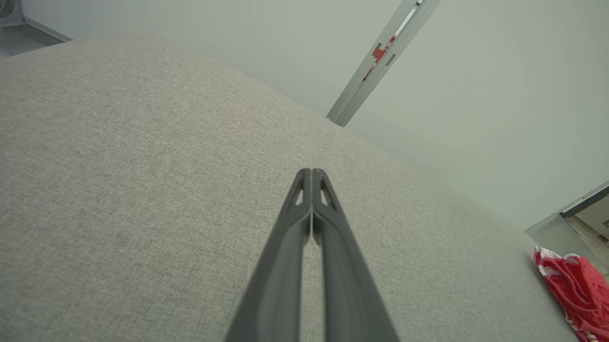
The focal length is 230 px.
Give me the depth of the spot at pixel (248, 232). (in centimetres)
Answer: 19.2
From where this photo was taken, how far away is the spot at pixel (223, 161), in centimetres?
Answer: 23.2
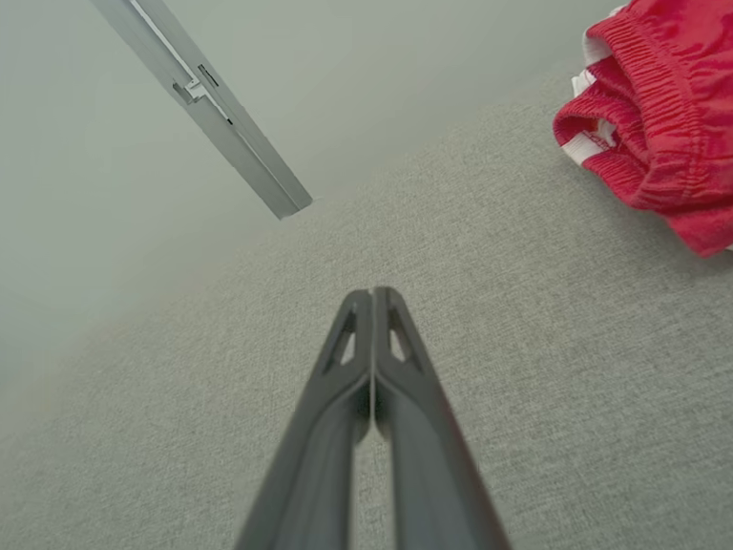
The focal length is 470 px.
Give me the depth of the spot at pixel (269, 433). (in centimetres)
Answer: 25.5
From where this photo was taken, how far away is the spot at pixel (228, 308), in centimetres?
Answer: 37.8
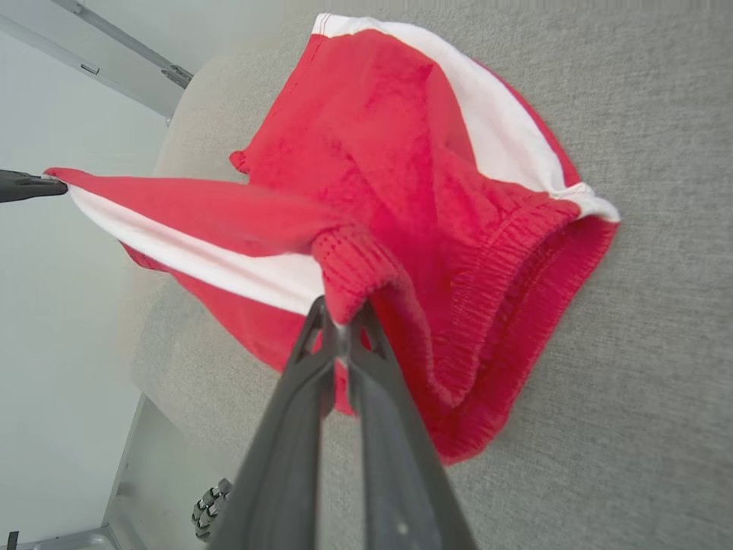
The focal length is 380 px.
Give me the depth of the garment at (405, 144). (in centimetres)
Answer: 21.7
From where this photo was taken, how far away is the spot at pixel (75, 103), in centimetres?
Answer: 78.5
